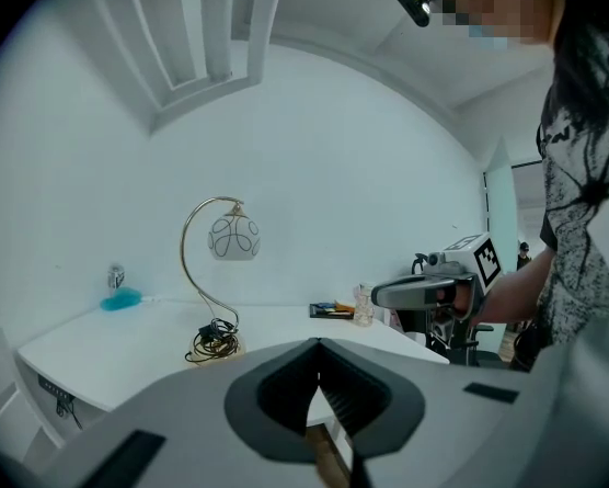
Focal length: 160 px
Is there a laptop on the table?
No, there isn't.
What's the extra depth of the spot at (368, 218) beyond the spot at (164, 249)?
0.270 meters
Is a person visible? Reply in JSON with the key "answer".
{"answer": "yes"}
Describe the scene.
A white table stands against a pale wall, holding a curved gold lamp with a patterned shade, a blue item, a clear glass-like container and a small dark tray. A person in a black and white patterned shirt stands on the right, with a handheld device with a black and white marker cube near their hand. The dark jaws of a gripper are in the foreground.
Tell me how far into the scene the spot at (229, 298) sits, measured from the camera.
0.731 meters
